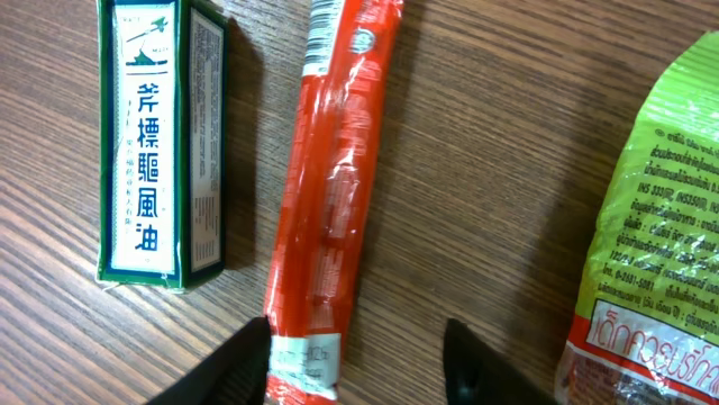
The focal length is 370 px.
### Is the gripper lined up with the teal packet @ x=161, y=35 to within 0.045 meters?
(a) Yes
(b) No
(b)

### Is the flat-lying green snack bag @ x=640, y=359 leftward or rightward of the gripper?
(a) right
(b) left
(a)

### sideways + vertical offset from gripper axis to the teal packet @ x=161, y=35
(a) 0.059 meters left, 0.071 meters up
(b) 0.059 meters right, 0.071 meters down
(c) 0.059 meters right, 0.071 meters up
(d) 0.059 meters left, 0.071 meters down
(a)

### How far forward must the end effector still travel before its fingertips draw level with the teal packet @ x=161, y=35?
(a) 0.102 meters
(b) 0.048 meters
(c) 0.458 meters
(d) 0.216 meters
(b)

